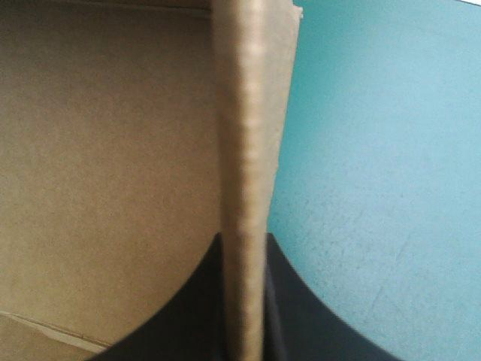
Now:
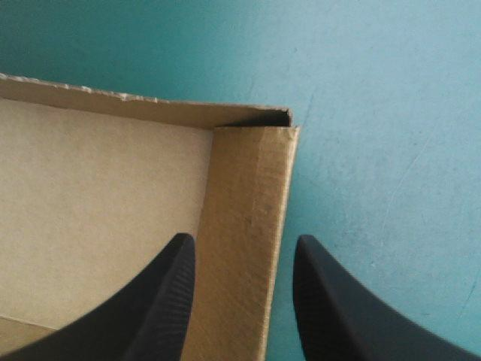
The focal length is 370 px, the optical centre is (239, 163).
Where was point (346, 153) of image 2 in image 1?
[431, 288]
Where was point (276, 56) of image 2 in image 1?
[386, 195]
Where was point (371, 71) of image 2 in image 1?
[461, 229]
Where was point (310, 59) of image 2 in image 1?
[412, 205]
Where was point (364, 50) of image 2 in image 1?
[457, 211]
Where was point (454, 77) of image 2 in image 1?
out of view
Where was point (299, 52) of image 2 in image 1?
[404, 198]
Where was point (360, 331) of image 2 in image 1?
on the gripper
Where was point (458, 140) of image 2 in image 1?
out of view
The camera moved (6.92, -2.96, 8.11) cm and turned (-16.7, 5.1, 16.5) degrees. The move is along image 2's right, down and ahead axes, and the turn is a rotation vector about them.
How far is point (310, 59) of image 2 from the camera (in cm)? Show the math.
In image 1: (412, 205)
Lens distortion: small
Without the rotation = (412, 205) rotated by (16.7, -5.1, -16.5) degrees = (367, 52)
Parallax in x = 367 - 310 = 57 px
Pixels from centre = 367 - 239 = 128 px
Depth = (focal length × move right - pixels from centre × move ahead) / parallax = (370 × 6.92 - 128 × 8.11) / 57 = (2560.4 - 1038.08) / 57 = 1522.32 / 57 = 26.7 cm
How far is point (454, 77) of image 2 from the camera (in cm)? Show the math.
In image 1: out of view, so can't triangulate
Estimated depth ≈ 26.4 cm
